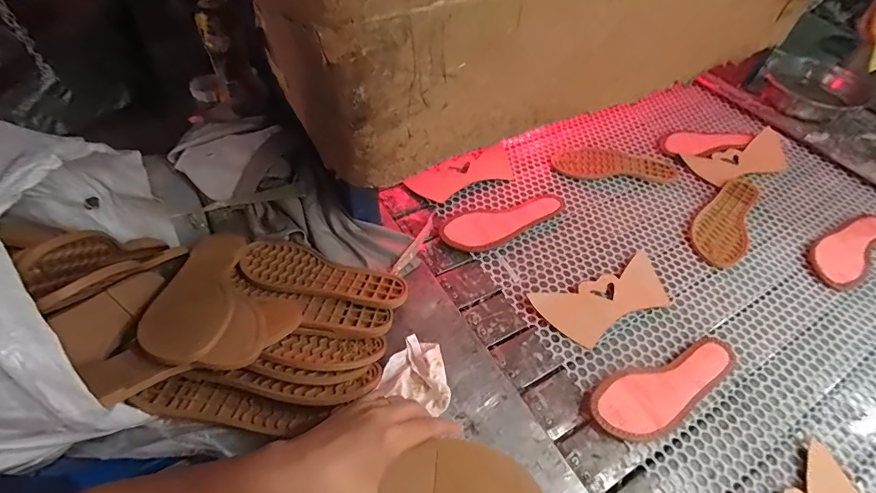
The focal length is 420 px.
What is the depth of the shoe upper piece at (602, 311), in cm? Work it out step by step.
Edges: (548, 323), (659, 280)
True size ≈ 17.0 cm
Size in pixels = √((659 - 548)² + (323 - 280)²) = 119 px
Depth = focal length · true size / size in pixels = 420 · 17.0 / 119 = 60.0 cm
